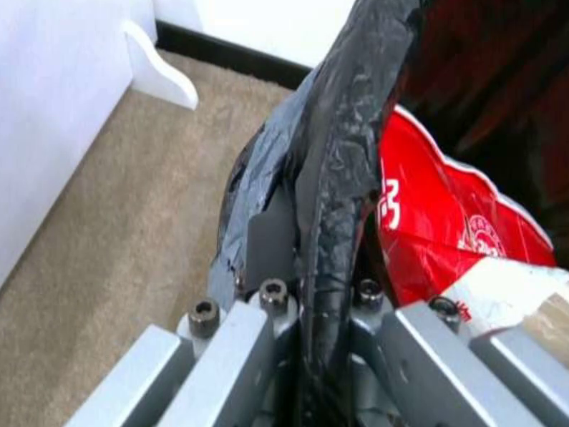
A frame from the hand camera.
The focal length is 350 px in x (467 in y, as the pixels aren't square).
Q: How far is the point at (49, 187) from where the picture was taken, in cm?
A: 52.1 cm.
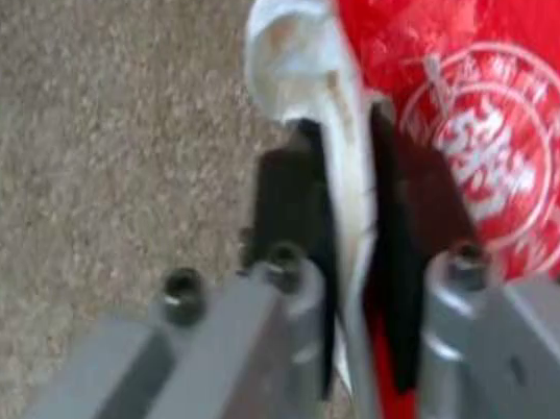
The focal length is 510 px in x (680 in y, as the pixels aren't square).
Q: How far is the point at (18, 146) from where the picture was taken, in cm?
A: 16.1 cm.
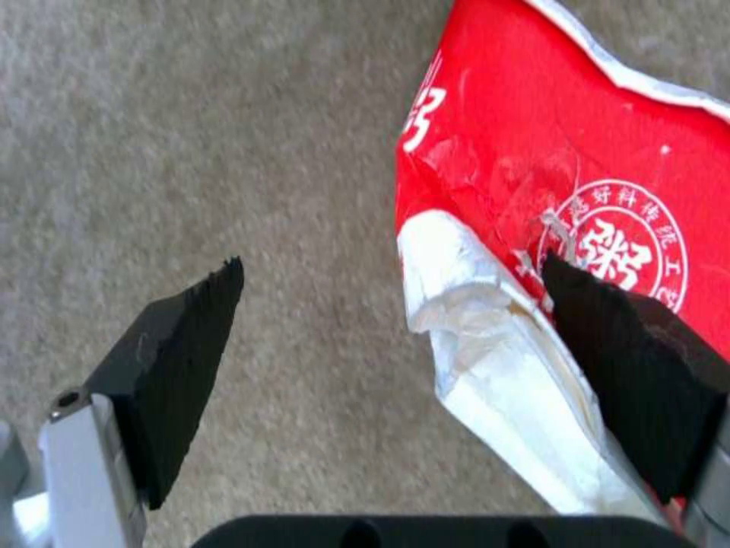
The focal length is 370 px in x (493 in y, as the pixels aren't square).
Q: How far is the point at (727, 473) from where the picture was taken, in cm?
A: 6.8 cm.
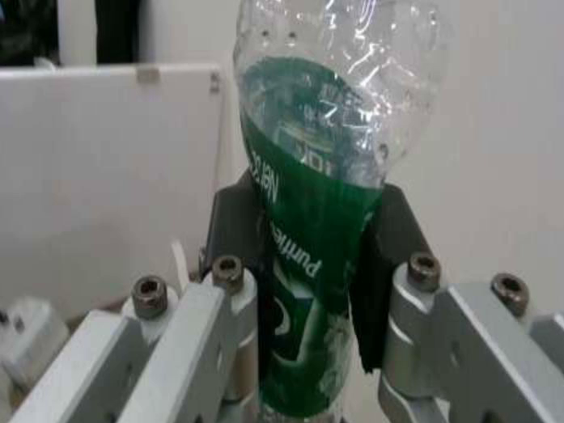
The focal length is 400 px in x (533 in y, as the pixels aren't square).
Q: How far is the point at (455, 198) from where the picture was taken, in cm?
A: 54.0 cm.
